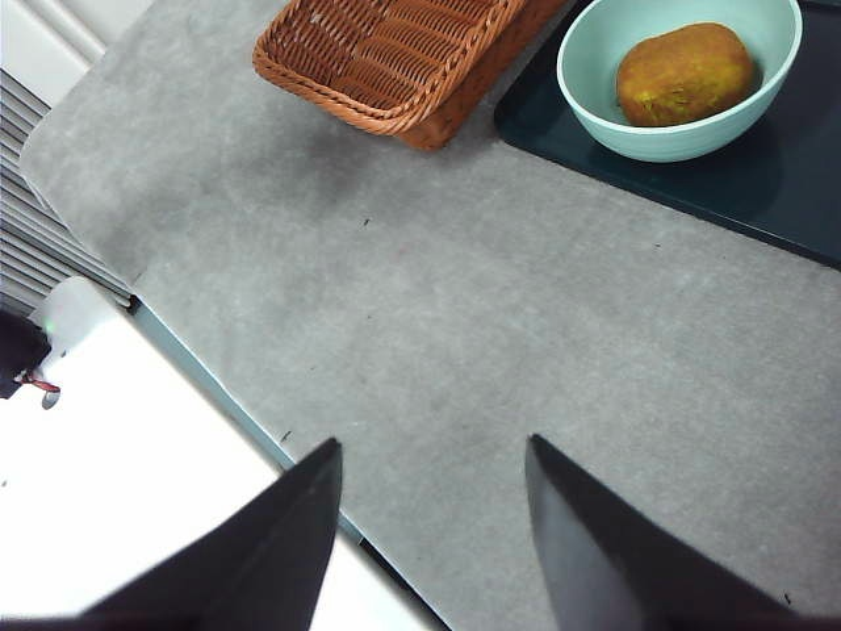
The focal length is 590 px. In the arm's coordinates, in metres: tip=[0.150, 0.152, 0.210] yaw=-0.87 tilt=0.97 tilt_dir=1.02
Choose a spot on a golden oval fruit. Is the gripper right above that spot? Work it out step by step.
Golden oval fruit: pixel (683, 72)
Where the gripper would land: (601, 570)
Gap right in the image ~ 0.085 m
Gap up in the image ~ 0.236 m
Image right, in the arm's axes = (cos(yaw), sin(yaw)) = (cos(-0.87), sin(-0.87)) = (0.645, -0.764)
Image up, in the arm's axes = (-sin(yaw), cos(yaw)) = (0.764, 0.645)
Move = gap right * image right + gap up * image up = 0.085 * (0.645, -0.764) + 0.236 * (0.764, 0.645) = (0.235, 0.087) m
New position = tip + move = (0.150, 0.152) + (0.235, 0.087) = (0.385, 0.239) m
Distance to move = sqrt(0.235**2 + 0.087**2) = 0.251 m
Lined up (within 0.02 m)? 0.251 >= 0.02, so no
